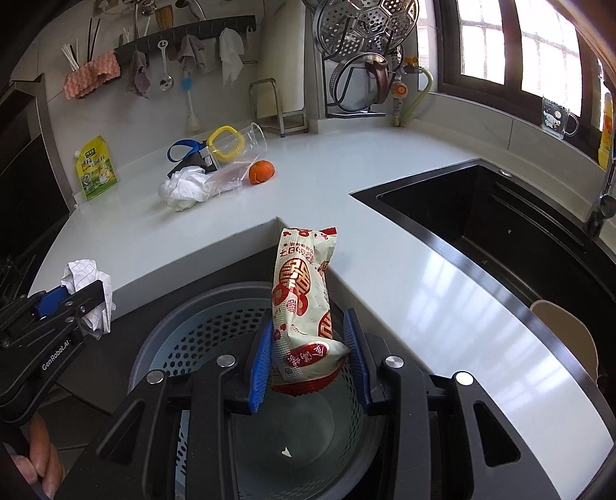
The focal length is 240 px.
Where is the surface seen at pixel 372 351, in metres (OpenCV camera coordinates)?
(0.024, 0.034, 0.084)

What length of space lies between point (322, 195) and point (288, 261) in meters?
0.183

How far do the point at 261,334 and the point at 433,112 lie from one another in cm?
75.2

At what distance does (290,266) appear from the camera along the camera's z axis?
12.2 cm

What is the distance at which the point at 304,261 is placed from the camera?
0.416ft

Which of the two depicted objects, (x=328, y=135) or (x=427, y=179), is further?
(x=328, y=135)

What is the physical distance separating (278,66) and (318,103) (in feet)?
0.479

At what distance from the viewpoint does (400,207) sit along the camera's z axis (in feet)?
1.025

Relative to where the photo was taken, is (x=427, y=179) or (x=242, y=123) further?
(x=242, y=123)

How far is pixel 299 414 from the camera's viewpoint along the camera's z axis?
36.6 centimetres

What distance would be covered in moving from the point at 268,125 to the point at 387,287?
0.613 metres

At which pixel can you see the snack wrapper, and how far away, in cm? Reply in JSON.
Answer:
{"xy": [303, 292], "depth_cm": 11.7}

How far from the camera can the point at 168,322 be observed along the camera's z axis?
238 millimetres

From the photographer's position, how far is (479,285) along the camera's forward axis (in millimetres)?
163

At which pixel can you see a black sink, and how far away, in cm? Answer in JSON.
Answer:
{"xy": [500, 223], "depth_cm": 40.5}

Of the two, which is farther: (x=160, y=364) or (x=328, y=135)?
(x=328, y=135)

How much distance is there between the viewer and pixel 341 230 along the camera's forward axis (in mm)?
229

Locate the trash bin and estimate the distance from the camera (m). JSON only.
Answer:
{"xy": [185, 338], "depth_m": 0.264}

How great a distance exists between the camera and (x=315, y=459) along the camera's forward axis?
30.2 cm

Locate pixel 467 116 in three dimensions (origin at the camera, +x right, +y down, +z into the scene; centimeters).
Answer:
(42.8, -39.4, 44.2)
